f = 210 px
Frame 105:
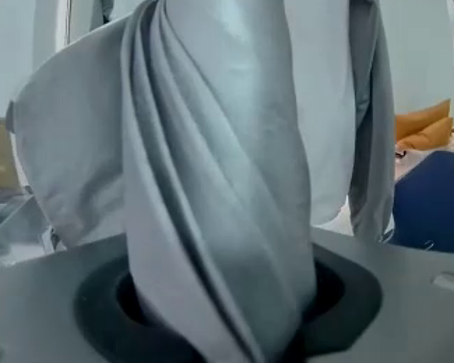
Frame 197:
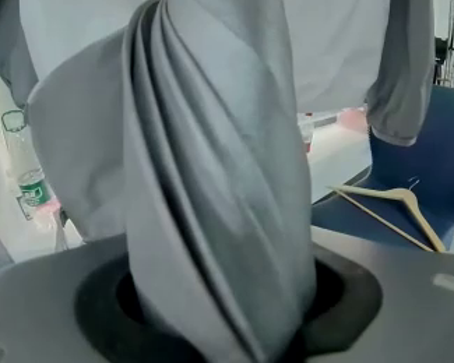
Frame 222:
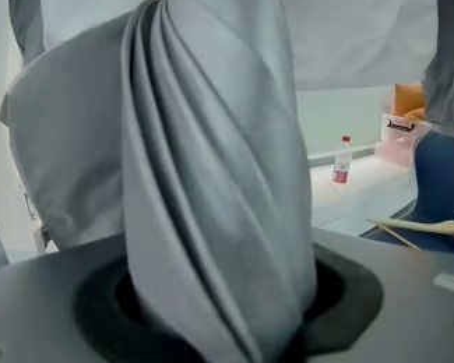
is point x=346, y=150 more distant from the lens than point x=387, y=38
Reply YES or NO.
YES
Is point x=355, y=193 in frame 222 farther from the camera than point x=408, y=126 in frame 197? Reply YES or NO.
YES
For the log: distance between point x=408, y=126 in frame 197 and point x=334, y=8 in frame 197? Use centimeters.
about 17.1 cm
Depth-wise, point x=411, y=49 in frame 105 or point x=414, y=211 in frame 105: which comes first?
point x=414, y=211 in frame 105
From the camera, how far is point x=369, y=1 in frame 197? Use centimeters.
about 12.8 cm
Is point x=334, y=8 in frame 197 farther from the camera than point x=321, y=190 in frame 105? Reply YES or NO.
NO
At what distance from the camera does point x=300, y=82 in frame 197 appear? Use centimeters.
about 18.9 cm
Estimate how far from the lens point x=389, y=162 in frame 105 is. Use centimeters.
about 27.8 cm
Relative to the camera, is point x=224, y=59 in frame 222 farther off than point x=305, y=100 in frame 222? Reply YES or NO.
NO
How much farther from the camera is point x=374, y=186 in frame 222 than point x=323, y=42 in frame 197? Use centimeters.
69.1 cm
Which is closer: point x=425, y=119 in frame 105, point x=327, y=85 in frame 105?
point x=327, y=85 in frame 105
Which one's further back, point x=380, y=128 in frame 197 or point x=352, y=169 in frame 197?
point x=352, y=169 in frame 197
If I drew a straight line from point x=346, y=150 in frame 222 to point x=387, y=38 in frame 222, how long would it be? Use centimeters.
about 78.4 cm
